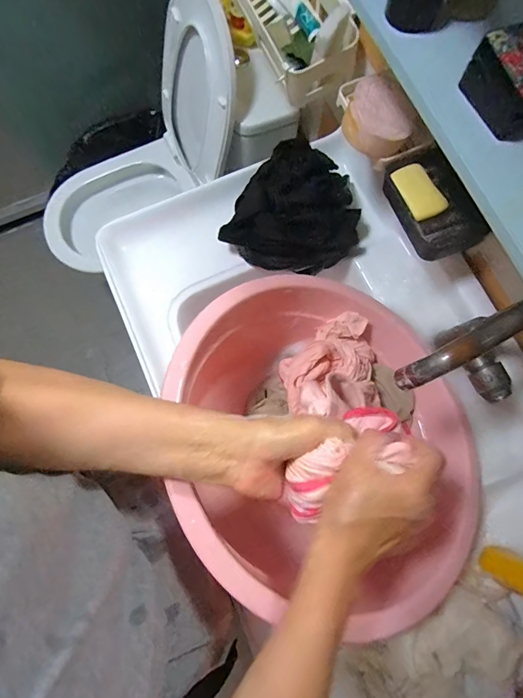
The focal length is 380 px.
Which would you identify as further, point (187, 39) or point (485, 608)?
point (187, 39)

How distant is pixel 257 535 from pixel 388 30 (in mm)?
611

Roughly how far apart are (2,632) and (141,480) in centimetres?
21.9

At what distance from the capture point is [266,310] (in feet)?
1.74

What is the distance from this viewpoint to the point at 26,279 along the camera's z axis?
1663 mm

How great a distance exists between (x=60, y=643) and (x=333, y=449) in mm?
231

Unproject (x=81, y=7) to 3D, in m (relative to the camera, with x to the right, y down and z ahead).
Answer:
(-0.466, -0.882, 0.975)

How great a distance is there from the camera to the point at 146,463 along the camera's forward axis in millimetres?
325

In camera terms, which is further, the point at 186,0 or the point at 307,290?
the point at 186,0

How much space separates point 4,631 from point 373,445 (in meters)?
0.28

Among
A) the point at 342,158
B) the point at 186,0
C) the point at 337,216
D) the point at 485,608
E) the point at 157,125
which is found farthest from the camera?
the point at 157,125

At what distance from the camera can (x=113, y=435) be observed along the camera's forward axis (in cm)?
31.3

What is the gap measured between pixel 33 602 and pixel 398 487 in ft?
0.87

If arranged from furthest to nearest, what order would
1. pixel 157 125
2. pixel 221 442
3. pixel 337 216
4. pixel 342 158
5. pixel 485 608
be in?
pixel 157 125
pixel 342 158
pixel 337 216
pixel 485 608
pixel 221 442

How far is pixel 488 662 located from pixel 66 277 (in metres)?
1.86

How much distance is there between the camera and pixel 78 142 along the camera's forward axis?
4.174 ft

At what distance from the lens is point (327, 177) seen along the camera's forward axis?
57.1cm

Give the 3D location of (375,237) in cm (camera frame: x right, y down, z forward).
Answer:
(18.4, -18.1, 61.1)

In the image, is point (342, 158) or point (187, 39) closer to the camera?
point (342, 158)

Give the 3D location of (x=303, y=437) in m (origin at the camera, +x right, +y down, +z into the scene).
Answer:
(0.038, 0.078, 0.336)

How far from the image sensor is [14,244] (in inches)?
60.73

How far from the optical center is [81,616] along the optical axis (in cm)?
24.1

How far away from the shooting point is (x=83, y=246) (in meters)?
1.27
